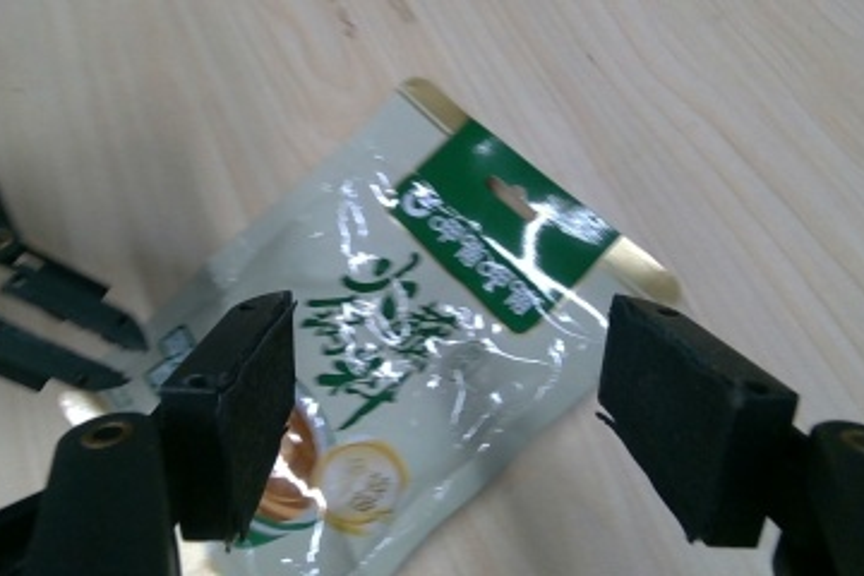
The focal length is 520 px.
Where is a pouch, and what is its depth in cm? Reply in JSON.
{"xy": [418, 349], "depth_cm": 17.8}
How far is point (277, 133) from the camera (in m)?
0.22
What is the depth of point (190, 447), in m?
0.07
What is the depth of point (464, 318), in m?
0.18
